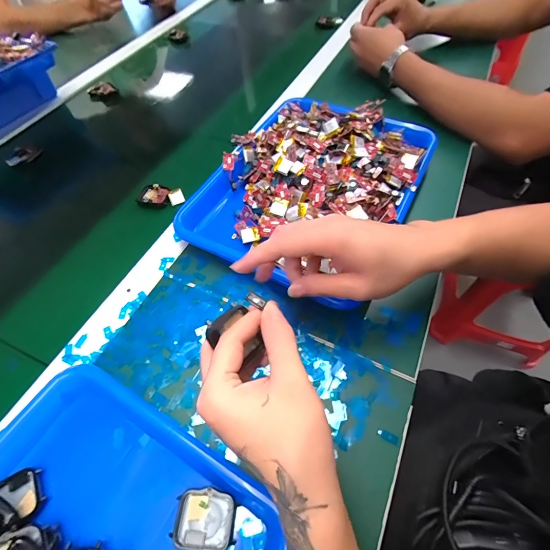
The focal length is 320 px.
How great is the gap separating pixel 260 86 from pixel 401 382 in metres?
1.20

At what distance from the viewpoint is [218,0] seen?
35.62 inches

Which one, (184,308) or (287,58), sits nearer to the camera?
(184,308)

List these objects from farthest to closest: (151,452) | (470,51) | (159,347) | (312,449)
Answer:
(470,51) → (159,347) → (151,452) → (312,449)

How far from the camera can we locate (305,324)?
1.121ft

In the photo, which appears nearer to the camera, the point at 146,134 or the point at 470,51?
the point at 470,51

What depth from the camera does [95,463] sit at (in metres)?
0.28

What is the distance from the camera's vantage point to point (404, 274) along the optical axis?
25.1cm

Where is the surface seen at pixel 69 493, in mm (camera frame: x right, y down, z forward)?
(-171, 181, 263)

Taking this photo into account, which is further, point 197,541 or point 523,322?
point 523,322

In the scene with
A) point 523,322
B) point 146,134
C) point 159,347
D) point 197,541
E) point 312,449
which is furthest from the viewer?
point 146,134

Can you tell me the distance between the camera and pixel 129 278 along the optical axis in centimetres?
38.6

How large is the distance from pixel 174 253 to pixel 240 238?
0.09m

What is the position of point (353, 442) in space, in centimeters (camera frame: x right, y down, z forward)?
(7.0, 14.9, 28.1)

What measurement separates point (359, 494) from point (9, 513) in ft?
0.89

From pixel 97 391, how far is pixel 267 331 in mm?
188

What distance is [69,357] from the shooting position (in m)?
0.33

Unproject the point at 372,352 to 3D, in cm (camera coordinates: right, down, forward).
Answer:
(10.0, 7.9, 32.3)

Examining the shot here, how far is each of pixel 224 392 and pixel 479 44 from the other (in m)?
0.88

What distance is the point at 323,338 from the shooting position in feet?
1.10

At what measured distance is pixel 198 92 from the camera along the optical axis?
1333 millimetres

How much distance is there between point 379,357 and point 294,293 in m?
0.12

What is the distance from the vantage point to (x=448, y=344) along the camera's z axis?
1.03m
